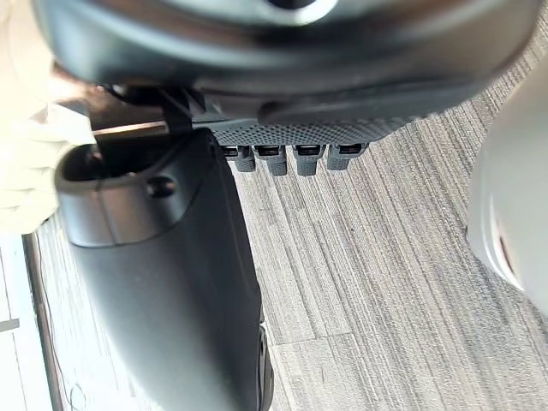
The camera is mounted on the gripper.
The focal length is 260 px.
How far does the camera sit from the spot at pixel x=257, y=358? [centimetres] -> 8.5
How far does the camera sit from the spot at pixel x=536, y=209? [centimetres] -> 14.7
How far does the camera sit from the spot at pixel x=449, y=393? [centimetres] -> 49.5
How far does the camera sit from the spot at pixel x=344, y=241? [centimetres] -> 59.7
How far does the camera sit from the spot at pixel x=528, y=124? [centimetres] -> 15.0
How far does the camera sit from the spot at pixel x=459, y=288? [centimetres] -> 49.7
